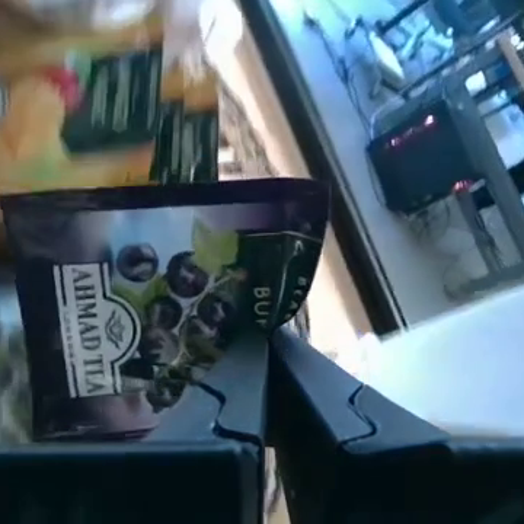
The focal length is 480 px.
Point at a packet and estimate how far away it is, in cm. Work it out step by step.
Position in the image: (165, 268)
Endpoints: (23, 318), (292, 303)
Size in the image = sqrt((292 - 23)**2 + (318 - 303)**2) = 269 px
Real size ~ 5.9 cm
Distance from the camera = focal length * real size / size in the image = 480 * 5.9 / 269 = 10.5 cm
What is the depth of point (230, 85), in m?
0.323
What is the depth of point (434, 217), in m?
2.799
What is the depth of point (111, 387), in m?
0.106
